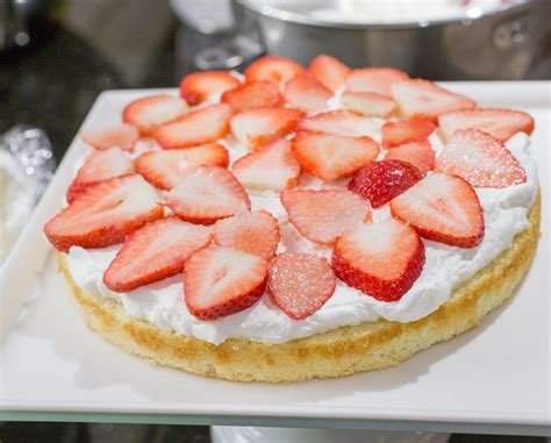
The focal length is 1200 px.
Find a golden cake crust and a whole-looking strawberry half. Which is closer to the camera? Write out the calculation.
Golden cake crust: at (326, 344), depth: about 50.9 cm
Whole-looking strawberry half: at (105, 214), depth: about 56.2 cm
Depths: 50.9 < 56.2
Closer to the camera: golden cake crust
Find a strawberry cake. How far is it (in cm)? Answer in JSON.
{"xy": [295, 219], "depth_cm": 54.2}
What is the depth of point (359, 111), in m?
0.627
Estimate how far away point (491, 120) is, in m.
0.596
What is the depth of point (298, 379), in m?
0.518
